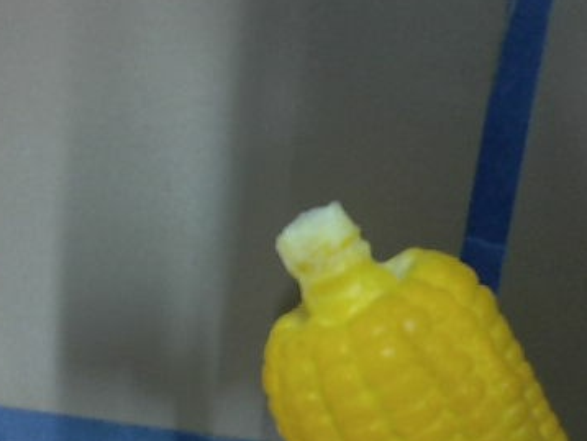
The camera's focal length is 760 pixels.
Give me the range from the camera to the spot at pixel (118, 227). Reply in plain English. From the viewpoint of this photo, the spot at pixel (118, 227) is 178 millimetres away.
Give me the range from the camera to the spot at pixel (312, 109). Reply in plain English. From the viewpoint of this photo, the spot at pixel (312, 109) is 174 millimetres away.
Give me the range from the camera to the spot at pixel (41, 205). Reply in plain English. From the viewpoint of this photo, the spot at pixel (41, 205) is 178 millimetres away.
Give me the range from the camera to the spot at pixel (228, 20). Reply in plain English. From the viewpoint of this photo, the spot at pixel (228, 20) is 172 millimetres away.
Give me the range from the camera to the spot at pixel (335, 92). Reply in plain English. From the viewpoint of this photo, the spot at pixel (335, 92) is 174 millimetres away.
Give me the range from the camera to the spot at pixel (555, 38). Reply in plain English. From the viewpoint of this photo, the spot at pixel (555, 38) is 172 millimetres away.
